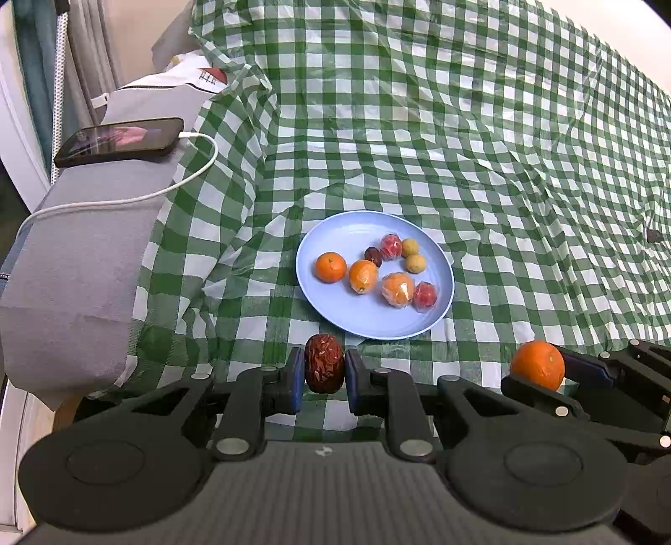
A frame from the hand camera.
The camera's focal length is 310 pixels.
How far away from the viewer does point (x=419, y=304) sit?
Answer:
Point (x=419, y=304) sits about 35.9 cm away.
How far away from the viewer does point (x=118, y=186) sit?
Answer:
Point (x=118, y=186) sits about 24.8 cm away.
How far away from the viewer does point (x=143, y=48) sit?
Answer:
Point (x=143, y=48) sits about 62.5 cm away.
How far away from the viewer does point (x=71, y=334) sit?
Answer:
Point (x=71, y=334) sits about 16.8 cm away.
